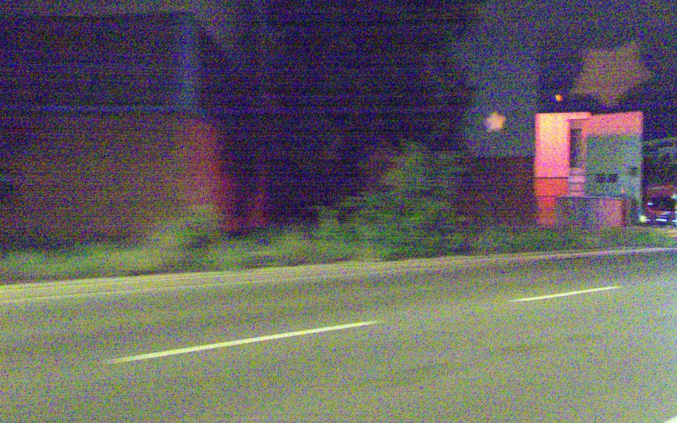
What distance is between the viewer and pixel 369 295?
758 centimetres

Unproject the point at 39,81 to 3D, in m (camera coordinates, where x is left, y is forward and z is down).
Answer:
(9.62, 14.63, -4.02)

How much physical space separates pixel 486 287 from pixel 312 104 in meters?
12.8

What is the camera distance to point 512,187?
29358 mm

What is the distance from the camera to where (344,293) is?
299 inches

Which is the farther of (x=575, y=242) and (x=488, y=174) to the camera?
(x=488, y=174)

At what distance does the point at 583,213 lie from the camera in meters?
33.0

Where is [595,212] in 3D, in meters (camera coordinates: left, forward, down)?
(-17.86, 35.08, 0.09)

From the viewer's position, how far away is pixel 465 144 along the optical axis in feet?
78.3

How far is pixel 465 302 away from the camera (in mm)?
7284

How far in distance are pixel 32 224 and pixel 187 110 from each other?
6.11 metres

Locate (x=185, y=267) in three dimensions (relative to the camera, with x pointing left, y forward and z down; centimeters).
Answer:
(282, 865, 100)

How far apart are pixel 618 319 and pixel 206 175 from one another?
525 inches

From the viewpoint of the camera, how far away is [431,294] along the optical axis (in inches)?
306

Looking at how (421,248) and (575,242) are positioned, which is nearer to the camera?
(421,248)

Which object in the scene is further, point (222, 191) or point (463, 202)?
point (463, 202)

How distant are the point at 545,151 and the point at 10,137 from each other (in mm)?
41358

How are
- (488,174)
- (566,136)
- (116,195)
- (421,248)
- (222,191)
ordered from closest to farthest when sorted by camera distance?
(421,248) < (116,195) < (222,191) < (488,174) < (566,136)

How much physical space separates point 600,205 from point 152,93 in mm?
32690

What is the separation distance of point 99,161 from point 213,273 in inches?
334

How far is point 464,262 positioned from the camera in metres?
11.8

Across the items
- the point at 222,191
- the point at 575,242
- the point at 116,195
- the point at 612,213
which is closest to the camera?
the point at 116,195

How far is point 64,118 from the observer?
14487 millimetres
